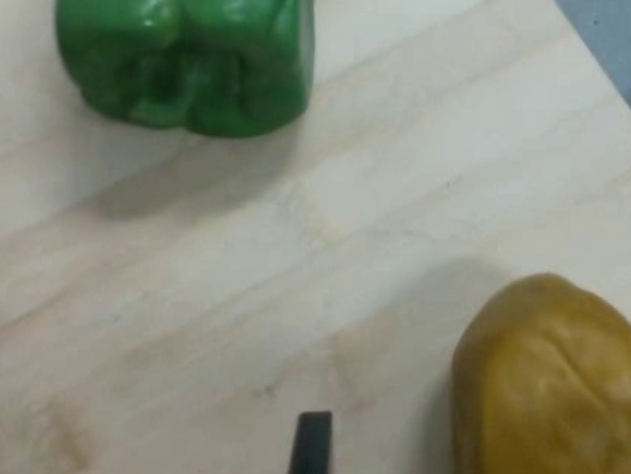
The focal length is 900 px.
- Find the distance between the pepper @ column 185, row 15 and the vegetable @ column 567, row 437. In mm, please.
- 135 mm
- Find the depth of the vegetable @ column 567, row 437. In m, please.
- 0.198 m
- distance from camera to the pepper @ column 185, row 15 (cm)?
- 22.6 cm
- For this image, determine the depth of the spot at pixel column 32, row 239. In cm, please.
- 26.9 cm
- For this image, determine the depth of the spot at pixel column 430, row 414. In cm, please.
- 25.3 cm
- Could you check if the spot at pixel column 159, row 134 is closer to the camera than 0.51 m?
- yes
